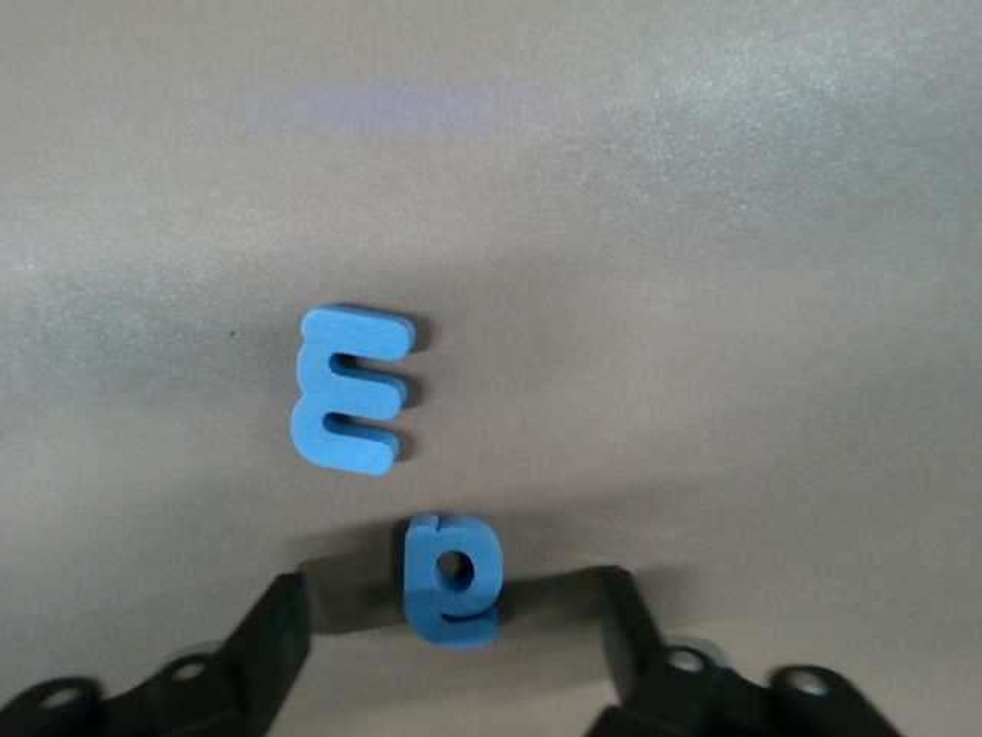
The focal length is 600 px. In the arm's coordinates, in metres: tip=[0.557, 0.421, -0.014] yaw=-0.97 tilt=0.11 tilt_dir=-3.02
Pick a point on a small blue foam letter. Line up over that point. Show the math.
Small blue foam letter: at (451, 579)
Where the gripper would land: (455, 587)
Gap right in the image ≈ 0.001 m
Gap up in the image ≈ 0.012 m
Image right, in the arm's axes = (cos(yaw), sin(yaw)) = (cos(-0.97), sin(-0.97)) = (0.565, -0.825)
Image up, in the arm's axes = (-sin(yaw), cos(yaw)) = (0.825, 0.565)
Move = gap right · image right + gap up · image up = 0.001 · (0.565, -0.825) + 0.012 · (0.825, 0.565) = (0.010, 0.006) m
New position = tip + move = (0.557, 0.421) + (0.010, 0.006) = (0.567, 0.427) m
Distance to move = √(0.010² + 0.006²) = 0.012 m
Lined up before the move (within 0.02 m)? 0.012 < 0.02, so yes
